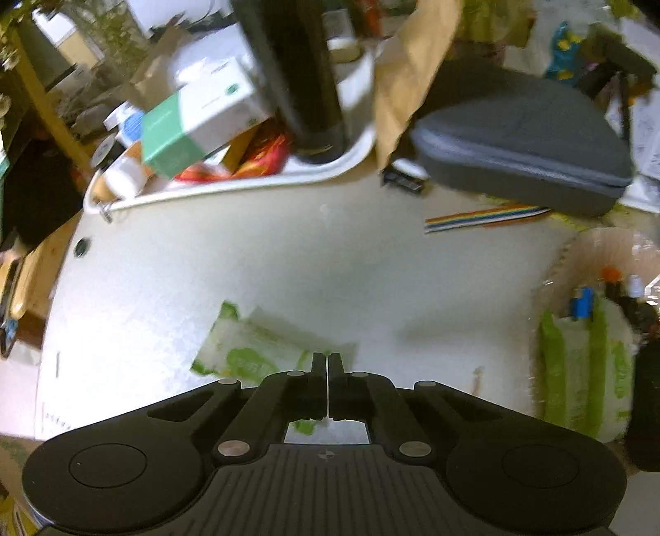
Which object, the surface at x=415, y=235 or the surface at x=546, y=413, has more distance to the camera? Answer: I think the surface at x=415, y=235.
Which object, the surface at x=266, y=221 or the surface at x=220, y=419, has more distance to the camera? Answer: I think the surface at x=266, y=221.
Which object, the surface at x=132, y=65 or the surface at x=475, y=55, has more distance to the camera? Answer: I think the surface at x=132, y=65.
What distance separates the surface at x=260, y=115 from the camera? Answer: Roughly 266 mm from the viewpoint.
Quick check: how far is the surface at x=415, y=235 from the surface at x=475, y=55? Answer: My estimate is 252 mm.
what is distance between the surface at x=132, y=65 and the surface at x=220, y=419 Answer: 505 mm
